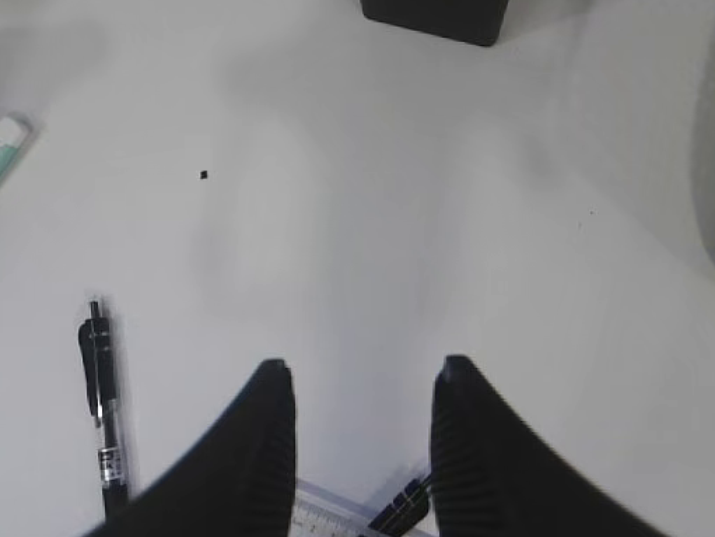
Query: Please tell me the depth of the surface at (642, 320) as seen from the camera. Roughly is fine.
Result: The surface at (642, 320) sits about 0.34 meters away.
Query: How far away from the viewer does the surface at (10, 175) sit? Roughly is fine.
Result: I'd estimate 0.38 meters.
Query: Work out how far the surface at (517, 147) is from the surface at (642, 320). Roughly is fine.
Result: It comes to 0.11 meters.
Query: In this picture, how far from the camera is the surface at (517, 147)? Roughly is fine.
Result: Looks like 0.35 meters.
